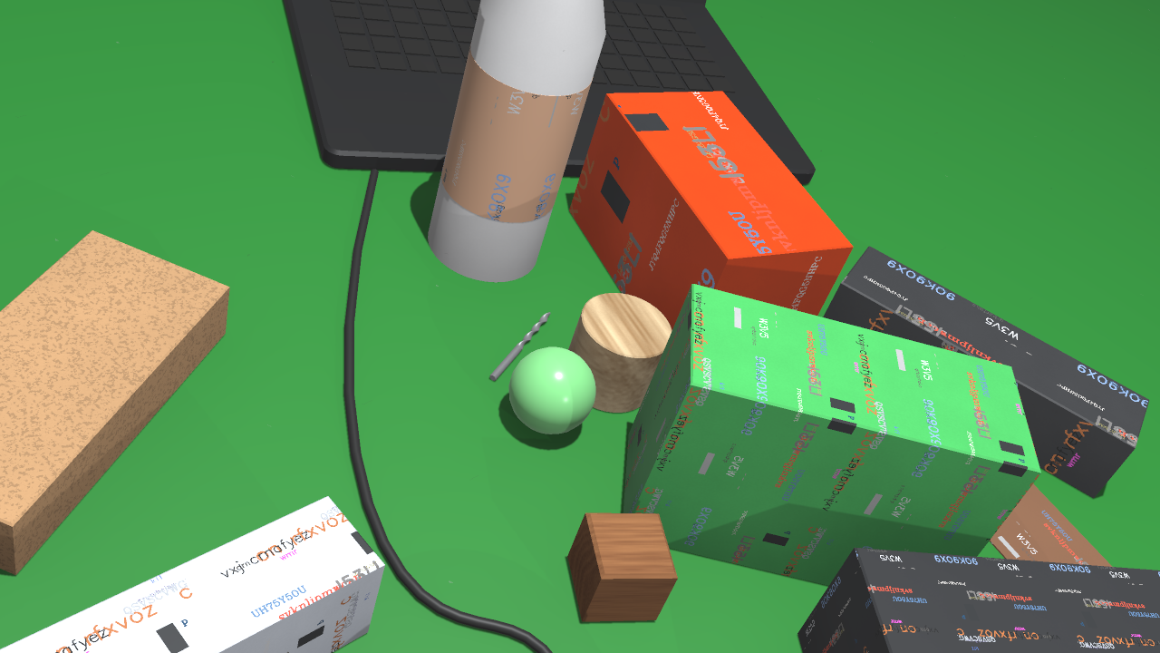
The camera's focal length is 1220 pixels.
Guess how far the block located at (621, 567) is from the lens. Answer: 477 millimeters or so.
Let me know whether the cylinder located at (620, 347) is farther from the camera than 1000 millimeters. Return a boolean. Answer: False
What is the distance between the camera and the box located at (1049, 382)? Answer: Roughly 627 millimeters.
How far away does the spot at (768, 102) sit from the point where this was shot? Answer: Around 831 millimeters.
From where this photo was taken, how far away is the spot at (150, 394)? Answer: It's 499 millimeters away.
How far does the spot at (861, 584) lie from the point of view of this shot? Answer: Close to 468 millimeters.
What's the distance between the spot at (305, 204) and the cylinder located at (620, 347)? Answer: About 195 millimeters.
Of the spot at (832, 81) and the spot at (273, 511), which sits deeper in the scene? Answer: It would be the spot at (832, 81).
